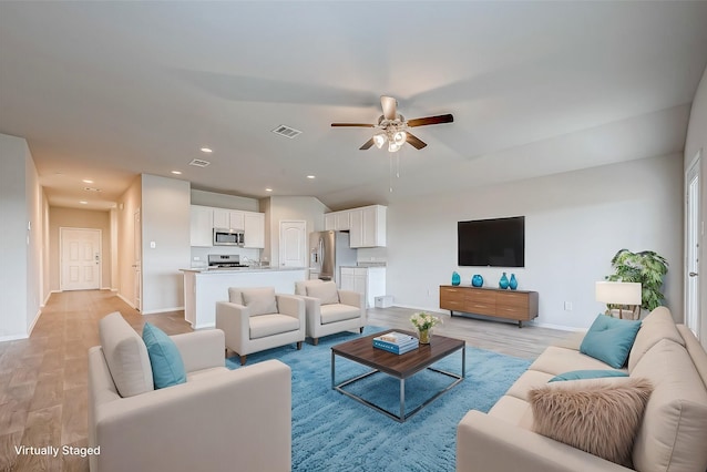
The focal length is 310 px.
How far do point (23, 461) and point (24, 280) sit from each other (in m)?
3.56

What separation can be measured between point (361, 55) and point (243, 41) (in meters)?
0.85

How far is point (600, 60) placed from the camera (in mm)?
2382

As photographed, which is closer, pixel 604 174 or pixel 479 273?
pixel 604 174

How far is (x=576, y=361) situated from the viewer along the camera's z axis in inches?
86.1

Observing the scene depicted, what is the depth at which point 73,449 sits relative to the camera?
1890mm

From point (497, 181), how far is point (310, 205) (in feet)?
15.2

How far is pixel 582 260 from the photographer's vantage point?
15.2 ft

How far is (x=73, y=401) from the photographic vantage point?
247cm

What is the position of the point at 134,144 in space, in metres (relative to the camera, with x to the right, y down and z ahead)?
(-3.01, -1.26, 4.30)

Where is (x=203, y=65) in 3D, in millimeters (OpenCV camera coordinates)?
(-1190, -1350, 2481)

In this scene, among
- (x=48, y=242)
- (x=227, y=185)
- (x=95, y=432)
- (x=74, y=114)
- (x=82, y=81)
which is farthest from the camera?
(x=48, y=242)

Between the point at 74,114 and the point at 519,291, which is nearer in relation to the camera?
the point at 74,114

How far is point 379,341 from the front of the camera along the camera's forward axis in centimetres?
274

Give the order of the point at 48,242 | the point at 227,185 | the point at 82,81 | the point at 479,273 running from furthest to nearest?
1. the point at 48,242
2. the point at 227,185
3. the point at 479,273
4. the point at 82,81

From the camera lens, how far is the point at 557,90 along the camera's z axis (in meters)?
2.83

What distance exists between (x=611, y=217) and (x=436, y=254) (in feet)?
9.34

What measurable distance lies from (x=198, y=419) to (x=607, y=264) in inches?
208

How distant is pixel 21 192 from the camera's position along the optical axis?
4179 millimetres

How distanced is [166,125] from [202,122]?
0.47 m

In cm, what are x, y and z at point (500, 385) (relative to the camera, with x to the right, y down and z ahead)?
(129, 131, 274)

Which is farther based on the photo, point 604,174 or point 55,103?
point 604,174

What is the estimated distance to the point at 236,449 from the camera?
1.42 meters
